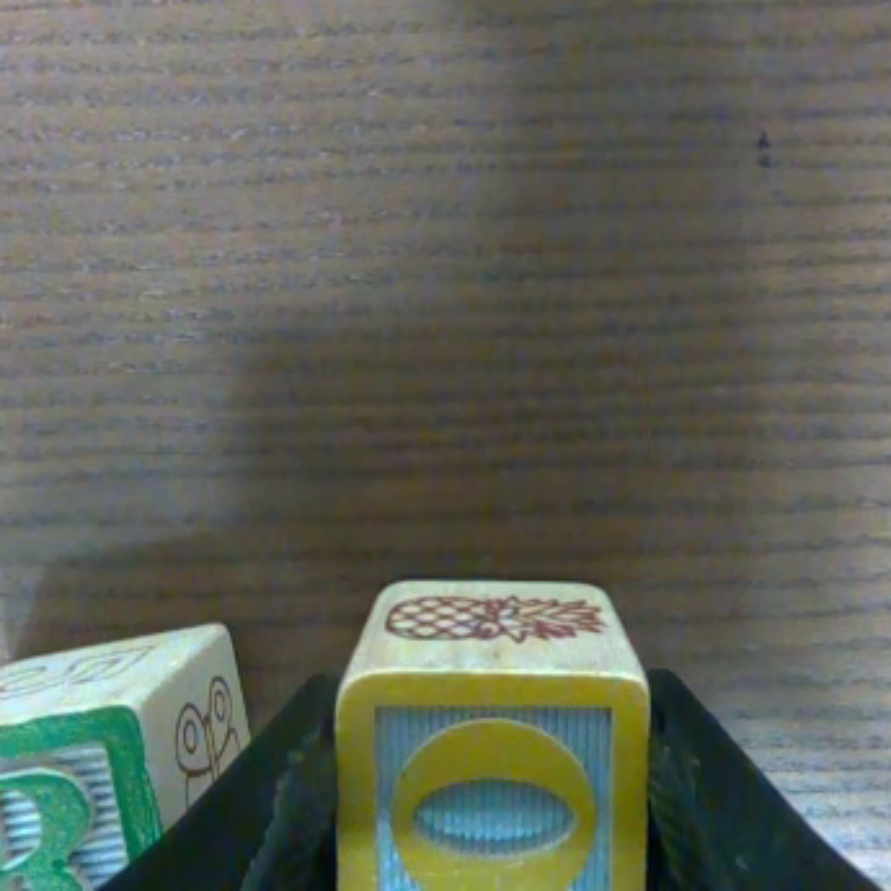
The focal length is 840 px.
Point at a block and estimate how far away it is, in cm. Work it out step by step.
Location: (489, 727)
Edge pixels: (337, 736), (646, 736)
Span in the image = 646 − 337 = 309 px
Physical span ≈ 2.9 cm
Depth = focal length × physical span ÷ span in the image = 840 × 2.9 ÷ 309 = 7.9 cm
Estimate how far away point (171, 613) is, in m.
0.110
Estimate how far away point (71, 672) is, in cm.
9.7
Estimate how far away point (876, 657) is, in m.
0.110
